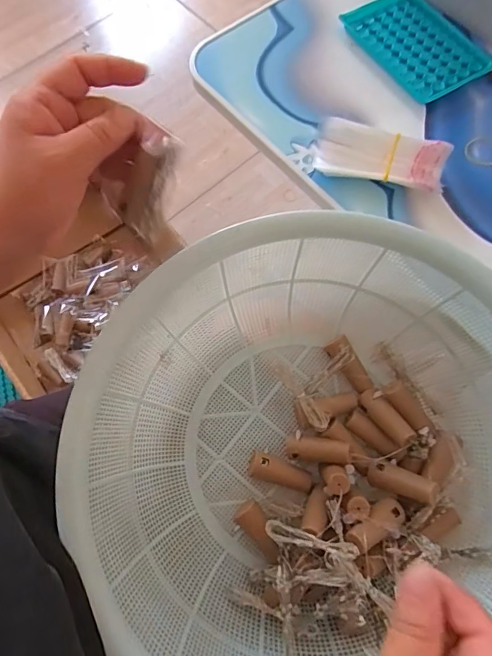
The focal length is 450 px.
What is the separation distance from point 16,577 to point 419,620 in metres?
0.180

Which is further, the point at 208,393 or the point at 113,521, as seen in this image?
the point at 208,393

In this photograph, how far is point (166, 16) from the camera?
131.6cm

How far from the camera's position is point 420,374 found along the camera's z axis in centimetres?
39.2

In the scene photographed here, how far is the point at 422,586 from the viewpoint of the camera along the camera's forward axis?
22.2 centimetres

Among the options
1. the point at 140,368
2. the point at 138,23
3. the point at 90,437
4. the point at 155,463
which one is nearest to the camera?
the point at 90,437

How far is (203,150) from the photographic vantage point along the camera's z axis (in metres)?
1.029

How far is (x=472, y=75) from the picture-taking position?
42.7cm

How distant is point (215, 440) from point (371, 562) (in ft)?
0.474

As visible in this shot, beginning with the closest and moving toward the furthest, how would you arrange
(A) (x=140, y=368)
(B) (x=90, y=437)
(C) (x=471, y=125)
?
(B) (x=90, y=437)
(A) (x=140, y=368)
(C) (x=471, y=125)

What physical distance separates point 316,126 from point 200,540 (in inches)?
14.36

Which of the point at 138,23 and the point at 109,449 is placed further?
the point at 138,23

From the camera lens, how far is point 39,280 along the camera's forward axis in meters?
0.726

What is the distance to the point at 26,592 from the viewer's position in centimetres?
18.8

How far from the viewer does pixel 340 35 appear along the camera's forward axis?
44.1 centimetres

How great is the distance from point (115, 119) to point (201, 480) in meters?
0.280

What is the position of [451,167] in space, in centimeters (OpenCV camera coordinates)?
(17.8, -14.0, 39.7)

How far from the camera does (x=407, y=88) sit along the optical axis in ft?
1.381

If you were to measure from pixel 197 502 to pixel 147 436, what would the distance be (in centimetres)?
7.0

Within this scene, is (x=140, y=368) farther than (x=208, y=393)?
No

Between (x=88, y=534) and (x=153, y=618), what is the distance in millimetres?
71

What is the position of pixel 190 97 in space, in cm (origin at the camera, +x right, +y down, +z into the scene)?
(-13.3, -55.4, 105.8)

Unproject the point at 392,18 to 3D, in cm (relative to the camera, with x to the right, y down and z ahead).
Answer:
(14.6, -31.0, 44.8)
